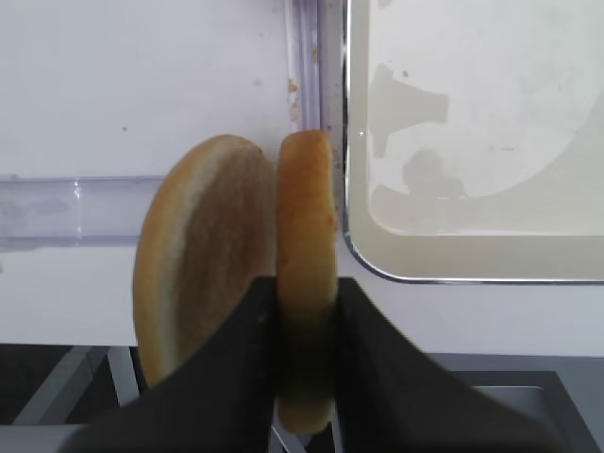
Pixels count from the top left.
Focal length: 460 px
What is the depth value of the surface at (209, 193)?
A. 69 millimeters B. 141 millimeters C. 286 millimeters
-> B. 141 millimeters
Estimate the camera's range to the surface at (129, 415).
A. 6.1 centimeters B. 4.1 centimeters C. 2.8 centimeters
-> A. 6.1 centimeters
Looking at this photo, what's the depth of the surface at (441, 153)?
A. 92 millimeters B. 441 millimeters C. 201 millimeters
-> C. 201 millimeters
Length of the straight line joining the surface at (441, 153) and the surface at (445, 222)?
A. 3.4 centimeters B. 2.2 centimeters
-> A. 3.4 centimeters
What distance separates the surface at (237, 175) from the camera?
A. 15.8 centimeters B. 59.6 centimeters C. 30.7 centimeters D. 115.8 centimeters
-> A. 15.8 centimeters
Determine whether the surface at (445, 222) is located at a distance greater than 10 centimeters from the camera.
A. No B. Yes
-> B. Yes
